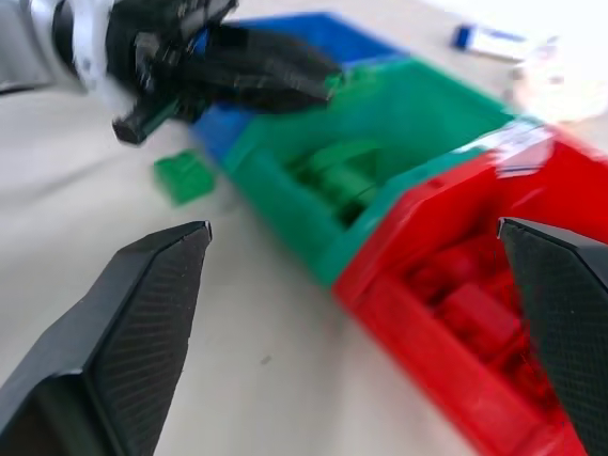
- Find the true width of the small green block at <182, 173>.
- About 3.4 cm.
